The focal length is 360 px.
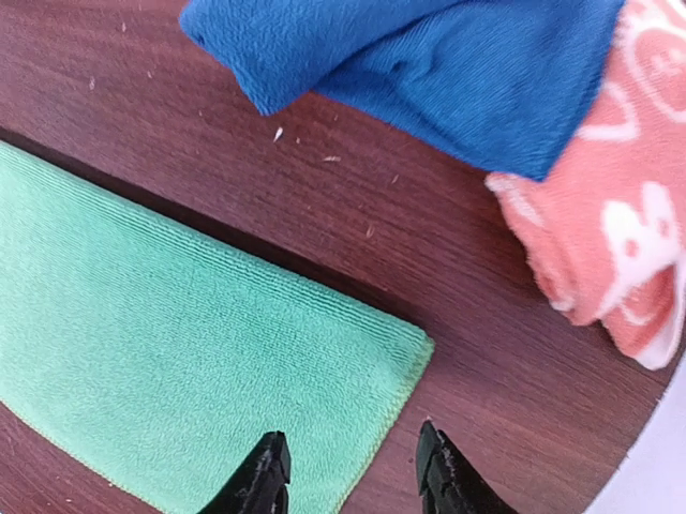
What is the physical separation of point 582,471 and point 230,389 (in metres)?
0.192

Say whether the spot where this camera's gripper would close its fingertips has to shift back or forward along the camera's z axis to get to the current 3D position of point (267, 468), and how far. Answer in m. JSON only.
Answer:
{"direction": "back", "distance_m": 0.017}

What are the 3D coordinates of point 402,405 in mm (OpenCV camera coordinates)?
(23, 63, 143)

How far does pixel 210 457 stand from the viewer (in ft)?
0.477

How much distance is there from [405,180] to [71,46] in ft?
0.627

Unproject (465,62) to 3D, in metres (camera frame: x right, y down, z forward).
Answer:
(0.043, -0.071, 0.116)

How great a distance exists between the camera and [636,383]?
0.144 m

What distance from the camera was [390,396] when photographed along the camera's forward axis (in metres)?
0.142

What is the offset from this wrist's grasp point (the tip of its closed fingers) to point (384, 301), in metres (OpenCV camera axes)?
(0.012, -0.036, 0.050)

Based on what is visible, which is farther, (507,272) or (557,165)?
(507,272)

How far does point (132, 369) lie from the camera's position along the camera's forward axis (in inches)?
5.62

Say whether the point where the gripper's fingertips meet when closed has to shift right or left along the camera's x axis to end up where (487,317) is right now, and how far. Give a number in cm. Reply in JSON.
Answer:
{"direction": "right", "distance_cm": 5.6}

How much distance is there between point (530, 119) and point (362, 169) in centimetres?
6.5

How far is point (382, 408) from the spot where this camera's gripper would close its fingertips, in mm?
53

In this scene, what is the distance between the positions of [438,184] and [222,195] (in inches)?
3.39

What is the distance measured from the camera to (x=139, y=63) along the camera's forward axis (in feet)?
0.441

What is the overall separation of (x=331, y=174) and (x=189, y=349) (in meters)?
0.095

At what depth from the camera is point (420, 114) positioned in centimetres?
12.7

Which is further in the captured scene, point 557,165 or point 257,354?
point 257,354

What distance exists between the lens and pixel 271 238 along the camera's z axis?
0.461 feet

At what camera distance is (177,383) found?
14.4 centimetres

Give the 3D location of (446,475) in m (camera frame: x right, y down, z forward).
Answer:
(0.022, 0.050, 0.070)

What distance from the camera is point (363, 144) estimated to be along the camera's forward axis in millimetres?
137

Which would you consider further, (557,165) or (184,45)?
(184,45)

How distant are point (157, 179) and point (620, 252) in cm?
18.0
